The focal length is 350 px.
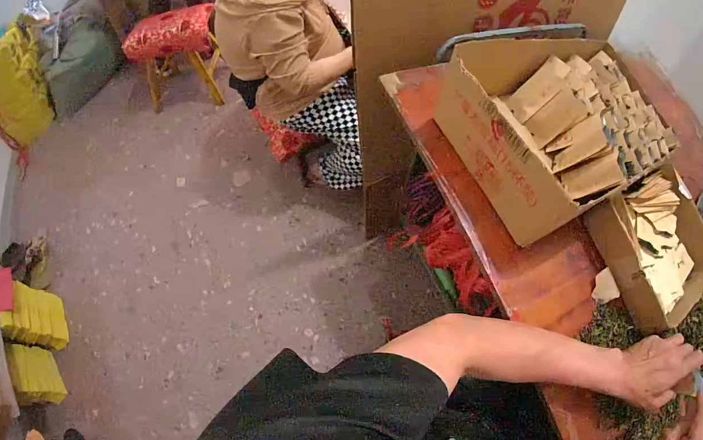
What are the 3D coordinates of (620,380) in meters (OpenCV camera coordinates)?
(0.302, 0.182, 0.273)

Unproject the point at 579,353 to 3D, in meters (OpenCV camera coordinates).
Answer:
(0.248, 0.147, 0.300)

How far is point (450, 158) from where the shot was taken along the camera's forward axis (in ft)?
1.635

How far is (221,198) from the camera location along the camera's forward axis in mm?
1383

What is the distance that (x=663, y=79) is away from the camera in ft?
2.280

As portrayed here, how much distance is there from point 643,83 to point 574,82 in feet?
2.198

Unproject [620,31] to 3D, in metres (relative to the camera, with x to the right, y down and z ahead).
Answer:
(0.759, -0.585, 0.676)

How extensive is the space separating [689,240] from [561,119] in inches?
13.18

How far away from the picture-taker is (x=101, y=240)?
4.400 ft

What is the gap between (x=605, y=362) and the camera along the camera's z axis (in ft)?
0.957

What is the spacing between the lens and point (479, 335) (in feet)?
1.023

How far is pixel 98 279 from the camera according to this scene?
1.250m

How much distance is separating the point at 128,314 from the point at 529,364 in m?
1.444

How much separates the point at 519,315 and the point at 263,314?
3.217 ft

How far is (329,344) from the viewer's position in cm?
114.6

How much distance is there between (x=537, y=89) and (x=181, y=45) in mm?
1364

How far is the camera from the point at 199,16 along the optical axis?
3.755 ft
